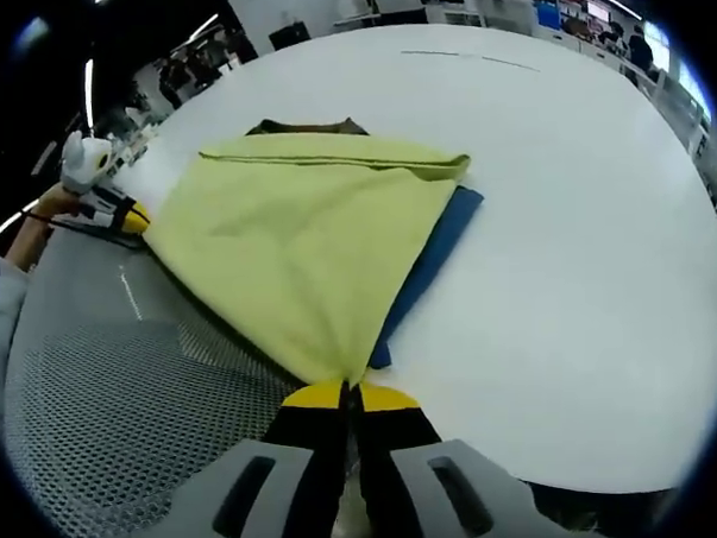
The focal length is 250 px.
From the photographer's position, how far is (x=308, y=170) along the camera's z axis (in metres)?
0.202

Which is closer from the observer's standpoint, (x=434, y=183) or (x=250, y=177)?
(x=434, y=183)

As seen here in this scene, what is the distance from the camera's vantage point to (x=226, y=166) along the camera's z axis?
25.7cm

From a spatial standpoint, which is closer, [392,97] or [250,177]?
[250,177]

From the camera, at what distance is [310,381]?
0.391 feet

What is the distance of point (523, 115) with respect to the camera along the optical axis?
7.68 inches

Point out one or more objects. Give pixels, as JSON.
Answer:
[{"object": "white table", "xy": [570, 225]}]

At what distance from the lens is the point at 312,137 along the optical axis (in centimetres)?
22.3

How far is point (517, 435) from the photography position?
0.273 ft

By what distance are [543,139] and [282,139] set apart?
27.2 centimetres

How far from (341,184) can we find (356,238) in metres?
0.051

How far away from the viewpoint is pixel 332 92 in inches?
12.74

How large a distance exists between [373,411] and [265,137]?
0.294 metres

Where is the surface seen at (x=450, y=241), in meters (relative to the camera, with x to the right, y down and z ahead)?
(0.055, -0.017, 0.145)

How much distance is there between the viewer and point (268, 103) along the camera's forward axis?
0.384 metres

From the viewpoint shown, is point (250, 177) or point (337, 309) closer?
point (337, 309)

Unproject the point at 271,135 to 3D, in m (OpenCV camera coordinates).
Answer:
(-0.099, -0.155, 0.249)

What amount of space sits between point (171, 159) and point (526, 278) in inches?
26.22
